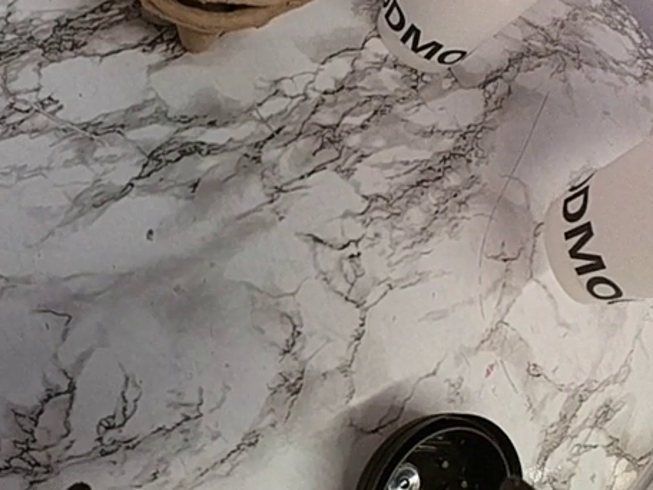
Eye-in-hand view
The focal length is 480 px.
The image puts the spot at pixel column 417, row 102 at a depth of 11.5 in.
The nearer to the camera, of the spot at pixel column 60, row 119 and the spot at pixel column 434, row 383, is the spot at pixel column 60, row 119.
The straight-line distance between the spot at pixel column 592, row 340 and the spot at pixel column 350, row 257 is 7.4 in.
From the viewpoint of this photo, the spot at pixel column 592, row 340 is 11.5 in away.
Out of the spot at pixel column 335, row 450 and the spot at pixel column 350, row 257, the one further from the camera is the spot at pixel column 350, row 257.
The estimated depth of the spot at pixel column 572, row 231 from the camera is 8.6 in.
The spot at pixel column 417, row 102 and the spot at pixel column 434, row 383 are 6.6 in apart.
